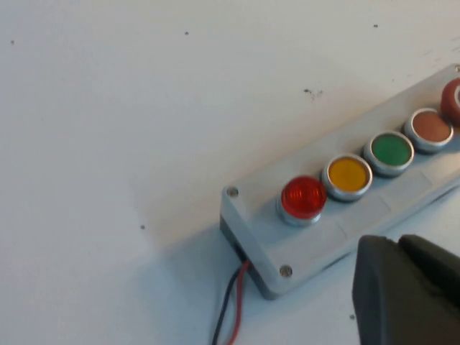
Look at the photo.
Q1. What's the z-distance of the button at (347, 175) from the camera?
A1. 26.0 centimeters.

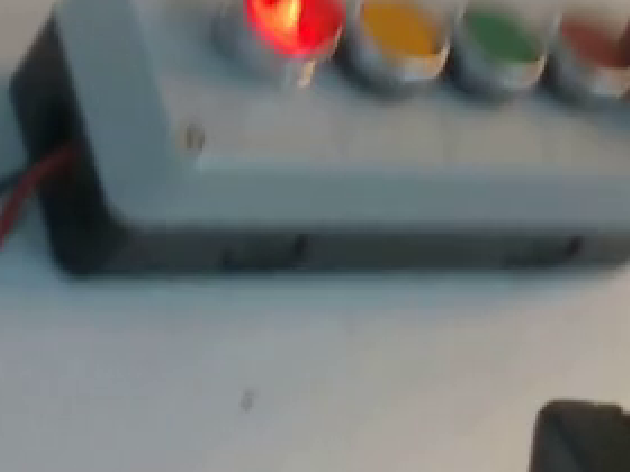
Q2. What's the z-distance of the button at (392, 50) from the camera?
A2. 32.4 centimeters.

